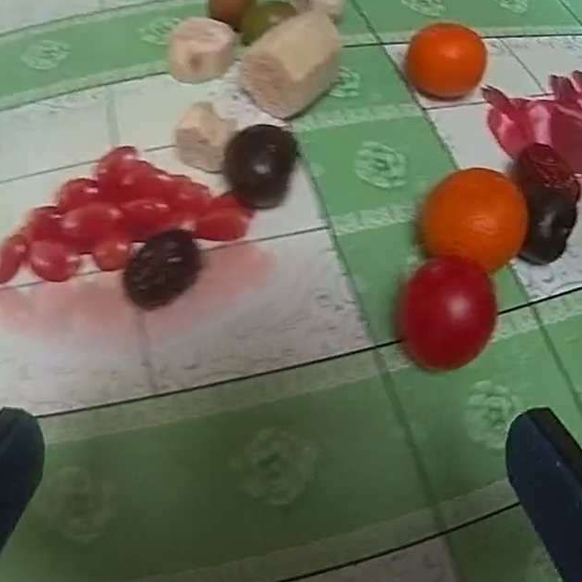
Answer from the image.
Width of the dark round plum at (263,152) please. Use inches. No need to be exact. Digits only. -> 1
If I'm looking through this camera, how far away is the dark round plum at (263,152)? Use inches. No need to be exact. Digits only. -> 7
